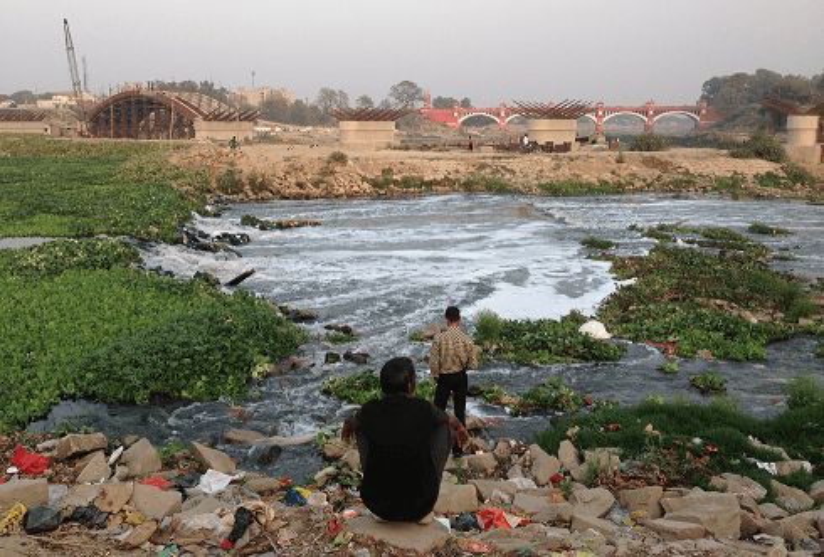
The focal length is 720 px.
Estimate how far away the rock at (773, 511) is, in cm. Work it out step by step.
Edge pixels: (759, 512), (787, 512)
Real span ≈ 33.0 cm
Apparent span = 787 - 759 = 28 px
Distance from the camera = focal length × real span / apparent span = 720 × 33.0 / 28 = 848.6 cm
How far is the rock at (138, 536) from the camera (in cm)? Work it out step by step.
Edge pixels: (123, 548), (156, 521)
Real span ≈ 44.4 cm
Apparent span = √((156 - 123)² + (548 - 521)²) = 43 px
Distance from the camera = focal length × real span / apparent span = 720 × 44.4 / 43 = 743.4 cm
